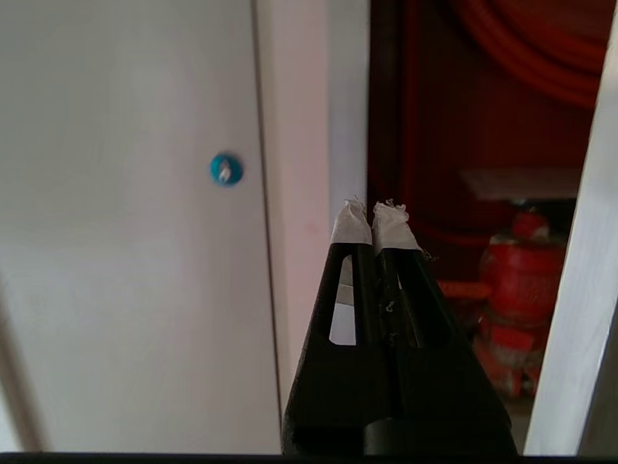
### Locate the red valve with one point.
(522,276)

